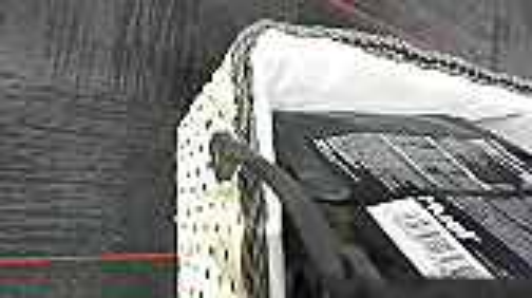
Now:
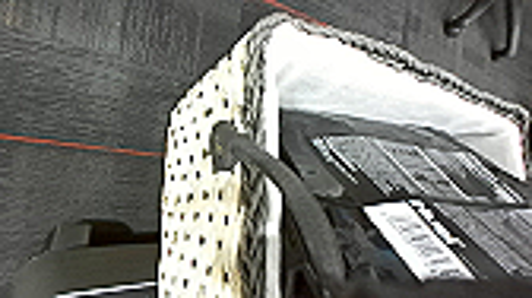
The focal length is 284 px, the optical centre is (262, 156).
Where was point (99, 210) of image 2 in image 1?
out of view
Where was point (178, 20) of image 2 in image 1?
[208, 33]
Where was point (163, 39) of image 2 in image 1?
[184, 64]
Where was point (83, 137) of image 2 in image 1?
[47, 245]
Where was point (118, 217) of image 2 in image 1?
out of view
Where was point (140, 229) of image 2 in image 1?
out of view
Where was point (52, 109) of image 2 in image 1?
out of view
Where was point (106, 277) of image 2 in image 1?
out of view
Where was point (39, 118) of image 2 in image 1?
out of view
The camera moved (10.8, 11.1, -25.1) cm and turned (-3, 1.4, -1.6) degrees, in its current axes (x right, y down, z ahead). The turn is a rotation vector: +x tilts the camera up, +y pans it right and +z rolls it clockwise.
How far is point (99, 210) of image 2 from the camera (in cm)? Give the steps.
Match in image 1: out of view, so can't triangulate
Depth by eye ≈ 57.9 cm
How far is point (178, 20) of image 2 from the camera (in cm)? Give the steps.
Match in image 1: (208, 33)
Lens distortion: small
Corrected for the turn = (208, 33) rotated by (3, -1.4, 1.6) degrees = (203, 13)
Shift in x = 203 − 178 = 25 px
Pixels from centre = 203 − 262 = -59 px
Depth = (focal length × move right − pixels from centre × move ahead) ÷ shift = (284 × 10.8 − (-59) × (-25.1)) ÷ 25 = (3067.2 − 1480.9) ÷ 25 = 1586.3 ÷ 25 = 63.5 cm
